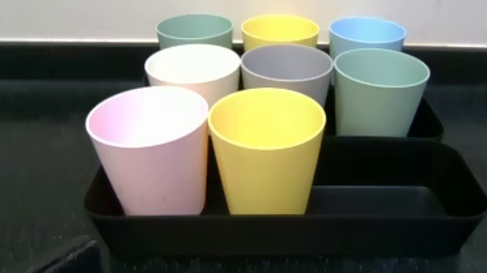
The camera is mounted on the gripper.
Suppose the pink cup located at 147,122 and the yellow cup located at 269,119 swapped positions. From the camera's view, which side of the yellow cup located at 269,119 would the pink cup located at 147,122 sit on, right or left?
Answer:
right
If I tell you to grab whichever is farther left in the image, which do you take, the yellow cup located at 269,119 or the pink cup located at 147,122?
Answer:
the pink cup
